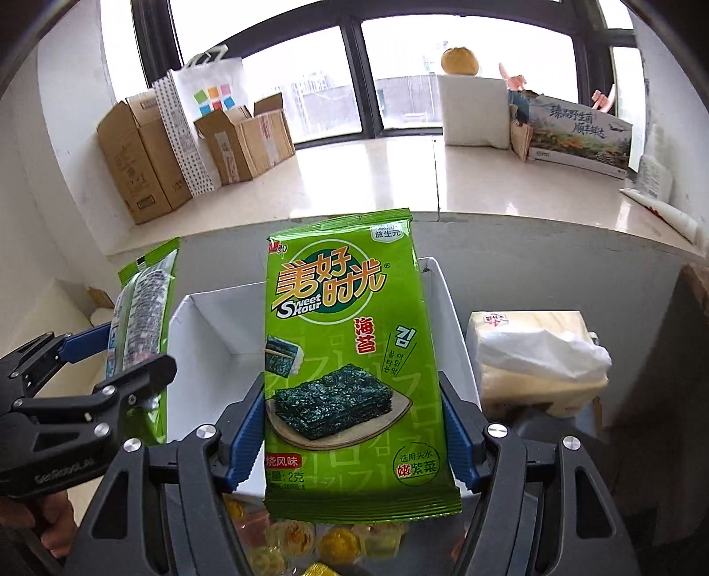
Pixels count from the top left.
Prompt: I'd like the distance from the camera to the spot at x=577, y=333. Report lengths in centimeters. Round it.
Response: ~19cm

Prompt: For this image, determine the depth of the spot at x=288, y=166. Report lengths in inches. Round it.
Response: ~24in

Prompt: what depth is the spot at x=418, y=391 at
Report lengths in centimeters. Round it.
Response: ~10cm

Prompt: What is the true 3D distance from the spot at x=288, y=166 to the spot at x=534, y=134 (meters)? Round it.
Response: ~0.59m

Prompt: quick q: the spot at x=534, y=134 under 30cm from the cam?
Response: No

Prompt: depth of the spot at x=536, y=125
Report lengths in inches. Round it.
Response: ~14in

